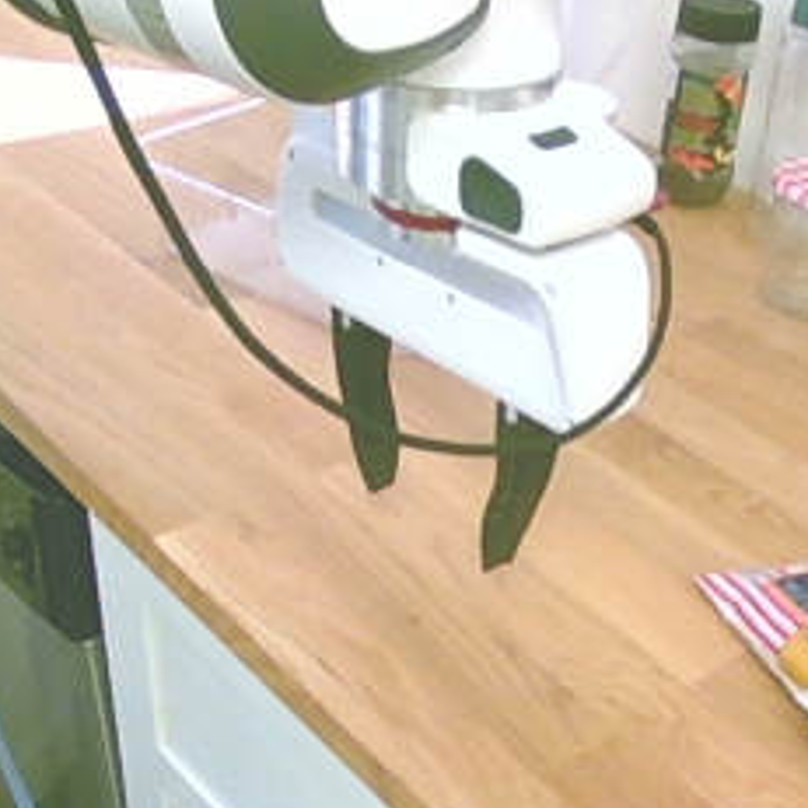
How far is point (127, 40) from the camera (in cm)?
45.7
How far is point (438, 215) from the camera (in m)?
0.537
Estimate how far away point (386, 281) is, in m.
0.587
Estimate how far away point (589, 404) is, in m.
0.528
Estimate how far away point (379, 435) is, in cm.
65.7
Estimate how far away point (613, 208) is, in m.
0.505
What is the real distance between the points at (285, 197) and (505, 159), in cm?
16.1
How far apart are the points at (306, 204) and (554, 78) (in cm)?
14.3
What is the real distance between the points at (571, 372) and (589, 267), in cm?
4.1
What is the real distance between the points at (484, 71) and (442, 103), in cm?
1.9
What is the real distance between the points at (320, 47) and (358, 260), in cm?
18.4
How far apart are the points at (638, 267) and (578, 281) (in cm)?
3.2
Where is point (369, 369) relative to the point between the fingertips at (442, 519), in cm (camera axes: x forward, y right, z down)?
-2.3, -3.2, -7.0
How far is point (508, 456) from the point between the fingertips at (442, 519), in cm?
8.4
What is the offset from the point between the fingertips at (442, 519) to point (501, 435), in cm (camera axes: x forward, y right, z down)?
-7.4, 3.1, -3.4
